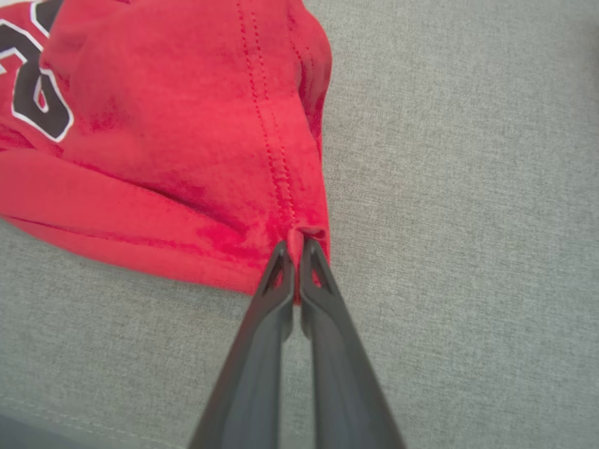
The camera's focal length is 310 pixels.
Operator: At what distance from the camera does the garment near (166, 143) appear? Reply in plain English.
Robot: I'd say 112 mm.
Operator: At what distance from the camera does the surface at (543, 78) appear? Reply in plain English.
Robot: I'd say 207 mm.
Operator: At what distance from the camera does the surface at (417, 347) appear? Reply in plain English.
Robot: I'd say 154 mm.
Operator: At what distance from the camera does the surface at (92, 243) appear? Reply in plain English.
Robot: I'd say 133 mm.
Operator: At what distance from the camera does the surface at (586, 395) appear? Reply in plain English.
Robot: I'd say 154 mm.
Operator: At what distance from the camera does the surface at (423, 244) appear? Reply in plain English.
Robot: I'd say 166 mm.
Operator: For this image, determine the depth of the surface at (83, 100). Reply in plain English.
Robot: That's 127 mm.
